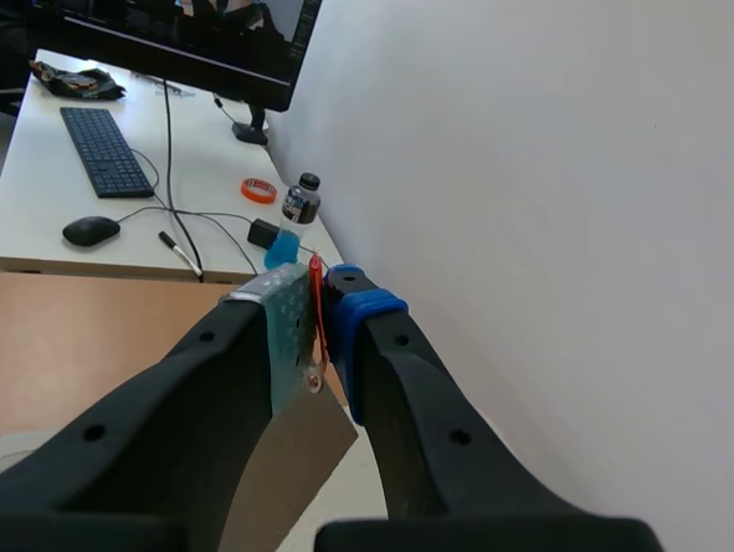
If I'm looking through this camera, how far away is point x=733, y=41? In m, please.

about 0.509 m

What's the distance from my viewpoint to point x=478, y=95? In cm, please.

about 82.3 cm

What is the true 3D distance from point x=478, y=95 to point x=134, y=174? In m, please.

about 0.749 m

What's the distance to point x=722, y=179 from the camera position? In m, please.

about 0.512 m

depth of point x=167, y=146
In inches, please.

about 49.0 in

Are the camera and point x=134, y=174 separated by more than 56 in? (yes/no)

no

